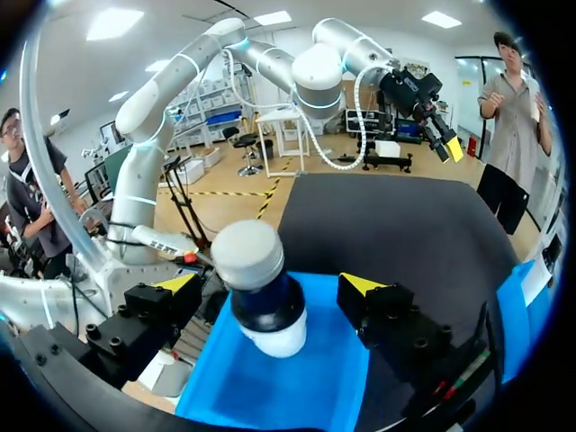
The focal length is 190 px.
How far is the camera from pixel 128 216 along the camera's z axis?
0.34 m

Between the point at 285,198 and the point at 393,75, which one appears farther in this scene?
the point at 285,198

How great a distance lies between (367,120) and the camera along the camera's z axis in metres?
2.87

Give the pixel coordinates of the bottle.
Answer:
(267, 310)

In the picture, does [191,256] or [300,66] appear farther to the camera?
[191,256]

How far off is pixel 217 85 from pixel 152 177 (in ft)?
13.90

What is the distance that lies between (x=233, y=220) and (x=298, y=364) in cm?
158.8

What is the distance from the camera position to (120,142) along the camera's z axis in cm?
363.9

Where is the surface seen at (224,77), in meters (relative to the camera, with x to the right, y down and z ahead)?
(-1.158, -2.909, 3.306)

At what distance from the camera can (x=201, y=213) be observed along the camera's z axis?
1893mm

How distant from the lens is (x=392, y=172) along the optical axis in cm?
206.6

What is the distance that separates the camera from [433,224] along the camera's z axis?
339mm

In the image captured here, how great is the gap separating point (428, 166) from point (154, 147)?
3050mm

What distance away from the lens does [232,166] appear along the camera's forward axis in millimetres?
2784

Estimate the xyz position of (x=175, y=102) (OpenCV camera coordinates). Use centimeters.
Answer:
(-262.7, -278.9, 378.2)

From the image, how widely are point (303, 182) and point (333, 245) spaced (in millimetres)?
261

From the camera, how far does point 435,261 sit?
0.27m

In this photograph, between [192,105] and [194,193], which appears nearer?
[194,193]
